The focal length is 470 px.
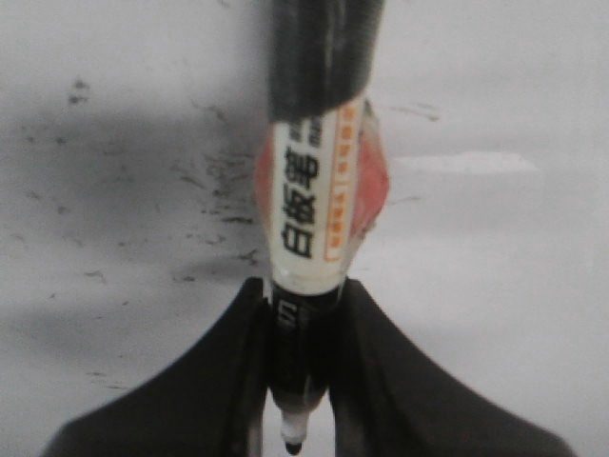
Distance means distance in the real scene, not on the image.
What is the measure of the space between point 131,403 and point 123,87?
0.067m

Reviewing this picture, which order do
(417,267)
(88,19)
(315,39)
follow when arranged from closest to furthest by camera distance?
1. (315,39)
2. (88,19)
3. (417,267)

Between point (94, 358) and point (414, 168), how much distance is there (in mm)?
143

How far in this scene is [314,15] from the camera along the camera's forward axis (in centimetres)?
7.0

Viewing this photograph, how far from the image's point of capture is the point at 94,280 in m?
0.149

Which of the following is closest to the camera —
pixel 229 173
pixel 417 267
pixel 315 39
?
pixel 315 39

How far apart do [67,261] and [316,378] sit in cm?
8.6

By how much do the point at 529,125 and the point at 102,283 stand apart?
0.131m

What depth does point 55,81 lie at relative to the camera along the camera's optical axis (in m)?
0.103

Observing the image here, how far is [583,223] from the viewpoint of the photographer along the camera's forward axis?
4.99 inches

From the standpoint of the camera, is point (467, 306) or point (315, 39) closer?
point (315, 39)

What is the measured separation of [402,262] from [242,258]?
0.048m

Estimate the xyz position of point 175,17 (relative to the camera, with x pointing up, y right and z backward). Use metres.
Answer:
(0.037, -0.026, -0.093)

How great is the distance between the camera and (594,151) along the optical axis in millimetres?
111

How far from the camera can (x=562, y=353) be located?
0.171m

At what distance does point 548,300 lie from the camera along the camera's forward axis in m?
0.150

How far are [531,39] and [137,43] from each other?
7.9 cm

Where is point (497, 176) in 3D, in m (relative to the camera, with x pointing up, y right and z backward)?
(0.008, 0.048, -0.117)

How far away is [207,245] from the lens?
13.7 cm

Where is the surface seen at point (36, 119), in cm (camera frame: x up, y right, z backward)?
(2.0, -6.2, -10.9)

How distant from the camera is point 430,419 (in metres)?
0.065

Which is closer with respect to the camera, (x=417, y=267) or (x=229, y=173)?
(x=229, y=173)

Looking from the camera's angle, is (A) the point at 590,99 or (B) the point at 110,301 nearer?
(A) the point at 590,99
